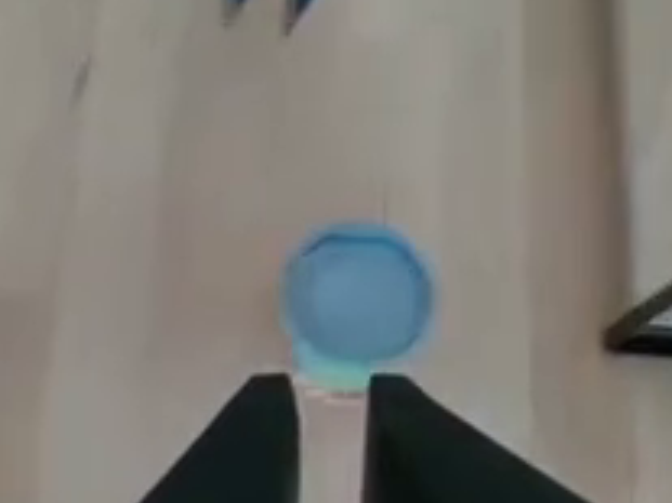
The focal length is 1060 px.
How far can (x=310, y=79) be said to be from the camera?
0.58 meters

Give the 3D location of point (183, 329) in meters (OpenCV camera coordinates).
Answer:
(-0.077, 0.039, 0.522)

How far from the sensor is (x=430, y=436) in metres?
0.09

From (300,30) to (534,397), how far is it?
0.23 metres

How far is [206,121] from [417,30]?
13.0 centimetres

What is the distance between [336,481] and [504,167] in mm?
190

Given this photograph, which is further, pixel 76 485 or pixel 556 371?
pixel 556 371

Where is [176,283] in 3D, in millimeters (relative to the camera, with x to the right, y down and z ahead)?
(-82, 16, 529)

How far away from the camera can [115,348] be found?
51.5cm

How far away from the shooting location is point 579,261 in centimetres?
56.0

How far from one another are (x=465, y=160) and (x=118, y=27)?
0.666ft

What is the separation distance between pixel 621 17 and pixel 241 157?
0.21 m

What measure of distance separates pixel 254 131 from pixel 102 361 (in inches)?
5.81

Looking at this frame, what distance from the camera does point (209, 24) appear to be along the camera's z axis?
0.58 meters

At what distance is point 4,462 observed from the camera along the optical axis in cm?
49.0

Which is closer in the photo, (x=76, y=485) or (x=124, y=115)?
(x=76, y=485)

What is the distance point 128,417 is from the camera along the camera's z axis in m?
0.51

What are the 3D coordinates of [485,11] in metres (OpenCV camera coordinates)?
(0.082, -0.135, 0.603)

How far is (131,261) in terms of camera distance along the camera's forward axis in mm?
530

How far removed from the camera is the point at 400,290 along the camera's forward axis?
445 millimetres

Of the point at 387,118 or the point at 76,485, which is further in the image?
the point at 387,118
